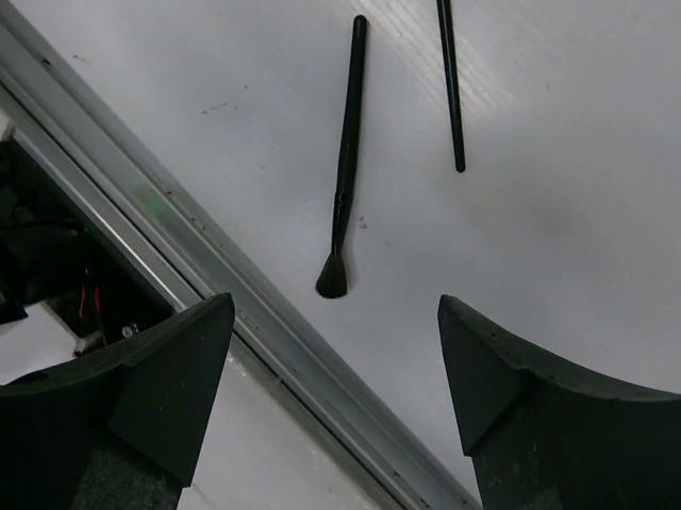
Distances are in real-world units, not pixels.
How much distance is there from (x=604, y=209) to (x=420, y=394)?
166mm

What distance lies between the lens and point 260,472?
350 millimetres

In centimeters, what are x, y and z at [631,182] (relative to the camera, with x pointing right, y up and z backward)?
(15.2, 3.8, -22.4)

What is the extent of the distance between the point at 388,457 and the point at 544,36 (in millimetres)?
303

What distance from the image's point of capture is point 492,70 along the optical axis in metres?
0.230

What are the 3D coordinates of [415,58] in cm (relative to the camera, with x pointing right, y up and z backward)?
(3.8, 11.1, -23.9)

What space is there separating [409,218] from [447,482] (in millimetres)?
202

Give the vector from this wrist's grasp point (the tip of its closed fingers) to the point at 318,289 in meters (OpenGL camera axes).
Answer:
(-0.016, -0.007, -0.140)

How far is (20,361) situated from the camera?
0.410 meters

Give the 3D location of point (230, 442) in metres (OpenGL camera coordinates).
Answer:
(-0.101, -0.162, -0.351)

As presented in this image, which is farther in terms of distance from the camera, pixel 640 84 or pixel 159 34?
pixel 159 34

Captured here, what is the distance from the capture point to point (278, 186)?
0.933ft

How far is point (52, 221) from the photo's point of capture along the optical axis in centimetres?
33.0

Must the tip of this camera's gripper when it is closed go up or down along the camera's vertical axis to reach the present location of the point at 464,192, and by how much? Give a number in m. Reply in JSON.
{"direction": "up", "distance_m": 0.055}

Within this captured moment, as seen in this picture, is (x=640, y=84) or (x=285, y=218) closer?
(x=640, y=84)

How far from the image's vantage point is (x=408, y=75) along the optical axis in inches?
9.55

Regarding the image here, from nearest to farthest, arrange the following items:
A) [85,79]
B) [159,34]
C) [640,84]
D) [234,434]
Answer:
[640,84] → [159,34] → [85,79] → [234,434]

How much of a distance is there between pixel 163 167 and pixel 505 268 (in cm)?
25.2

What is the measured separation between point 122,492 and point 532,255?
0.756 feet

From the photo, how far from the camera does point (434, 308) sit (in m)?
0.273

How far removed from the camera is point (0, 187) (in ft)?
1.153

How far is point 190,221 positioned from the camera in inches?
13.01

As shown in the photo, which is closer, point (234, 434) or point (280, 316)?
point (280, 316)

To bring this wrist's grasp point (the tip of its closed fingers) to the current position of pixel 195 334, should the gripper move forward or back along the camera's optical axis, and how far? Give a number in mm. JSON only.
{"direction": "back", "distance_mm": 33}

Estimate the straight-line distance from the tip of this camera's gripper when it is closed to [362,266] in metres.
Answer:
0.133

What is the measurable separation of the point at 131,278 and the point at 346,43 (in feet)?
0.808

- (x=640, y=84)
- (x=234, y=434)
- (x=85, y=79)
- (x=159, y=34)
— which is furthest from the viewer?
(x=234, y=434)
